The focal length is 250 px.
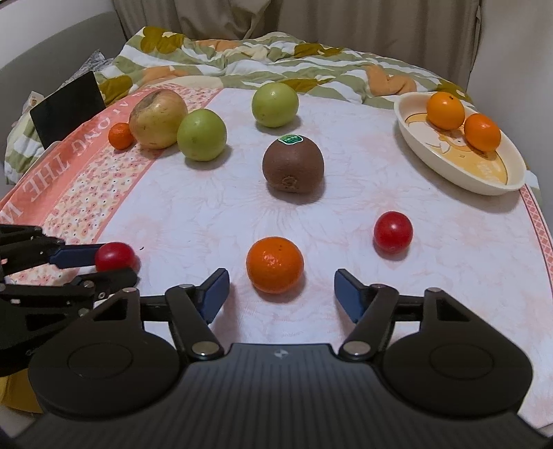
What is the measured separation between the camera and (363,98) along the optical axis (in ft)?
2.400

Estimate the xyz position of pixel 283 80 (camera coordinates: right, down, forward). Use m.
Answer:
(0.013, -0.439, 0.781)

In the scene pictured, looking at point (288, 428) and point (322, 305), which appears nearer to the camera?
point (288, 428)

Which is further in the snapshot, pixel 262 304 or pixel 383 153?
pixel 383 153

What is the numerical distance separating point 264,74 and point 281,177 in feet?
2.431

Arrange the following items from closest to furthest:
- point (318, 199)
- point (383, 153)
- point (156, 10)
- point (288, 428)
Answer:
point (288, 428), point (318, 199), point (383, 153), point (156, 10)

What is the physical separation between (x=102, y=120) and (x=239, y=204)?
306mm

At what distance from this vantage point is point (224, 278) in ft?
0.432

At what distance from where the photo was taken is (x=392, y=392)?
40 millimetres

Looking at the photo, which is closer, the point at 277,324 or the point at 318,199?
the point at 277,324

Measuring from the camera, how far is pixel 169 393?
0.128ft

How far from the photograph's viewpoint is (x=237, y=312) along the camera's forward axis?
0.161 m

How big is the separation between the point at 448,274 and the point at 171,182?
0.866ft

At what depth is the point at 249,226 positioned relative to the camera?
0.677 ft

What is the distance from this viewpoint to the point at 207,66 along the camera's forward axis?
34.28 inches

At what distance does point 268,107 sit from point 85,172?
0.796 feet

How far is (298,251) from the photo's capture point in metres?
0.163

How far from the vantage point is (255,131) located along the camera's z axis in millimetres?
291

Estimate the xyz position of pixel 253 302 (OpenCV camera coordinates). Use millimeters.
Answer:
(-18, 60, 166)

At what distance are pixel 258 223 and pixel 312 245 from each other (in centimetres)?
4.7

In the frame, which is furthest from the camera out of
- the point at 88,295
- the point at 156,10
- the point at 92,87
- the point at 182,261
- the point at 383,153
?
the point at 156,10

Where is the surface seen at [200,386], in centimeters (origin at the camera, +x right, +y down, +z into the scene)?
(-1.6, 3.6, 4.3)

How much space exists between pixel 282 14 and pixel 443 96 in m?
1.246
